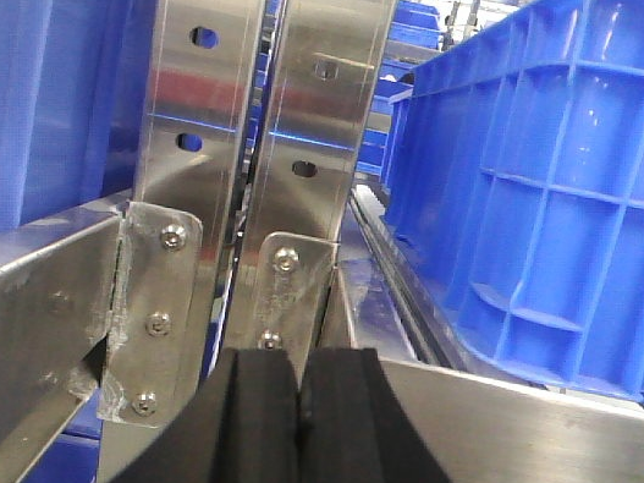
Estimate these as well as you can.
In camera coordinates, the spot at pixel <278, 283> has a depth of 32.1 centimeters.
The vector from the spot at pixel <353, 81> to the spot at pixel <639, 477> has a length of 19.0 centimeters.
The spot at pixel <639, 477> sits 20.4 centimeters from the camera.
